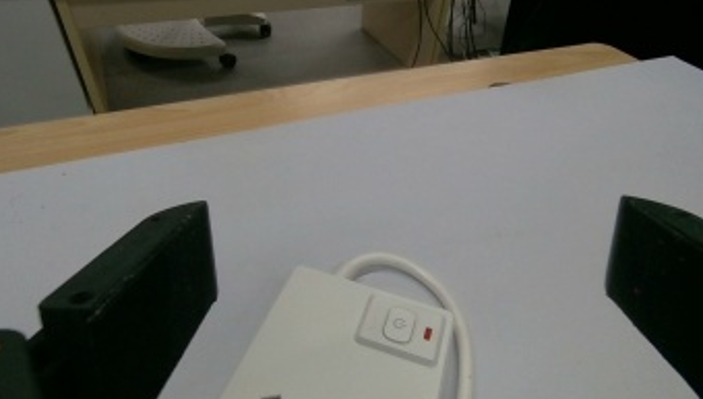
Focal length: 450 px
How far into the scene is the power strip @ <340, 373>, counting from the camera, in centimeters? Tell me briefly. From the viewpoint of this photo, the power strip @ <340, 373> is 19.0 cm away.
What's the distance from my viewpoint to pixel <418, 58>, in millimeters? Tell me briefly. From the lens, pixel <418, 58> is about 1773 mm away.
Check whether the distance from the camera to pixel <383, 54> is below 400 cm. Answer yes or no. yes
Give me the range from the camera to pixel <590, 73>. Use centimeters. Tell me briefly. Along the camera's viewing axis, pixel <590, 73> is 50.2 cm out.
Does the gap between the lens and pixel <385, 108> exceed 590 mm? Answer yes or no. no
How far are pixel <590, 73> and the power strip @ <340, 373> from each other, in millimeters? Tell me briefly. From pixel <590, 73> to the power strip @ <340, 373> it is 472 mm.
